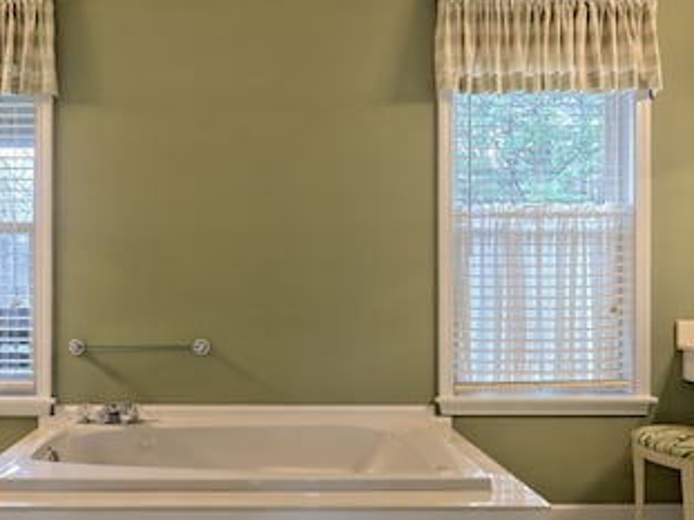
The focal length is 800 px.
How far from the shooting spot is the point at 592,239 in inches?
130

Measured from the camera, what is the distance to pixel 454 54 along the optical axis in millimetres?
3145

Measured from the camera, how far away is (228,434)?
9.74 ft

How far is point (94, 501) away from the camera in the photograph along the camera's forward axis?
6.83 ft

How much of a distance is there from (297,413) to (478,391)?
0.74m

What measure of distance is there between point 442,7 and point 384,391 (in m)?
1.53

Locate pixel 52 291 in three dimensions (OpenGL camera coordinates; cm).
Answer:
(-117, -12, -310)

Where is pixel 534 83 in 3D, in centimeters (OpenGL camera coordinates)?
(72, 68, -317)

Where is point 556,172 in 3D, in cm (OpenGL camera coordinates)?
(84, 35, -328)

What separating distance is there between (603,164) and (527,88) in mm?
461

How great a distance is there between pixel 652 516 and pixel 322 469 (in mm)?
1359

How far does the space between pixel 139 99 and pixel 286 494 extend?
175 centimetres

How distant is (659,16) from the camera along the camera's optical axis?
331cm

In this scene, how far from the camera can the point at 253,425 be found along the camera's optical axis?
2.99 metres

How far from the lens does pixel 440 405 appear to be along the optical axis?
319cm

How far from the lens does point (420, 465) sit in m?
2.72

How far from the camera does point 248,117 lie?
3.18 m

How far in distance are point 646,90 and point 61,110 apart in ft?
7.61
